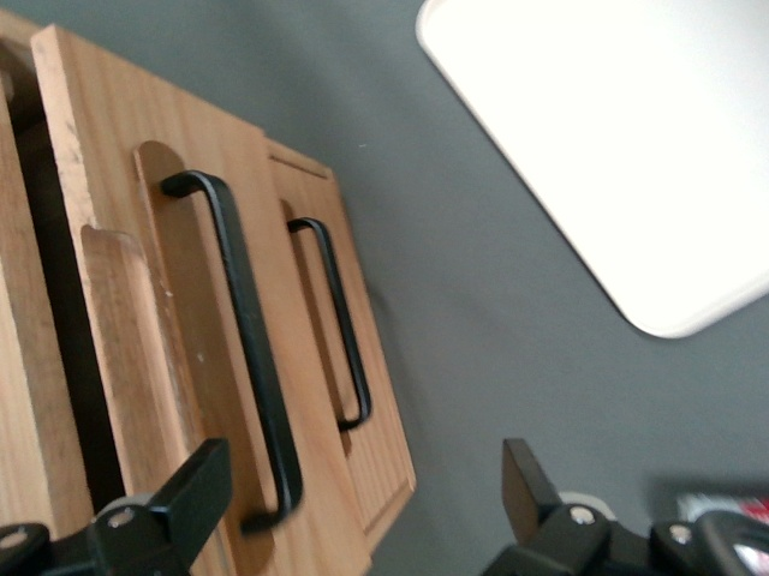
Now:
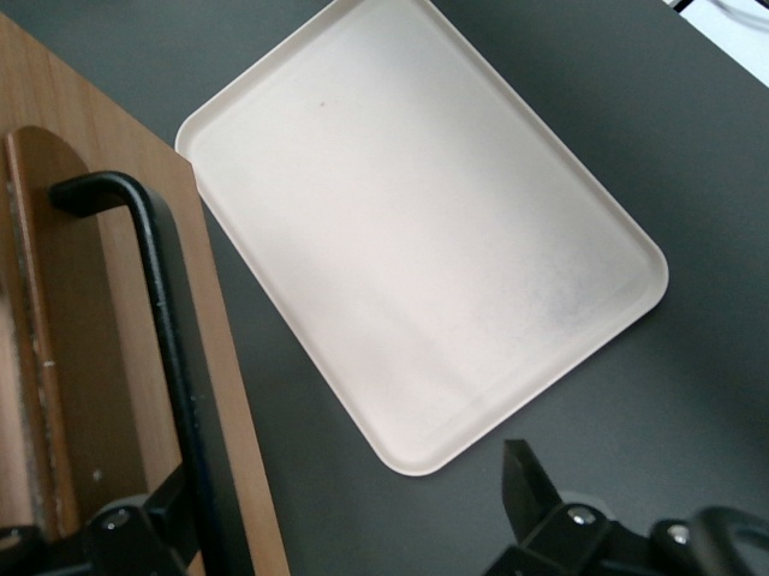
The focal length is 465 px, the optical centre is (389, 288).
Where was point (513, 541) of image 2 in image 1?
[764, 407]
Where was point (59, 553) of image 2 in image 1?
on the gripper
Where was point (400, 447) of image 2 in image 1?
[648, 312]
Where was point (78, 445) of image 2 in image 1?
moved
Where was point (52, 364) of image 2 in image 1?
moved
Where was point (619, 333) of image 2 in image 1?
out of view
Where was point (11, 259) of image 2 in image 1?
moved
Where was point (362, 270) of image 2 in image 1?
[619, 140]
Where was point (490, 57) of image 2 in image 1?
out of view
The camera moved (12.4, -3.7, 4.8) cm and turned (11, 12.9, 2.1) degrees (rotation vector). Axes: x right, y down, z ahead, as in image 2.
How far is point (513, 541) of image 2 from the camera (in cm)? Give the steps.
Same point in image 1: (764, 407)
Lens distortion: small
Corrected for the turn = (764, 407) rotated by (-11, -12.9, -2.1) degrees = (637, 472)
Disparity in x = 637 - 513 = 124 px
Pixels from centre = 637 - 389 = 248 px
Depth = (focal length * move right - pixels from centre * move ahead) / disparity = (465 * 12.4 - 248 * 4.8) / 124 = (5766 - 1190.4) / 124 = 4575.6 / 124 = 36.9 cm
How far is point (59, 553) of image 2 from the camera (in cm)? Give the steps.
Same point in image 1: it moves with the camera, so can't triangulate
Estimated depth ~ 9.4 cm
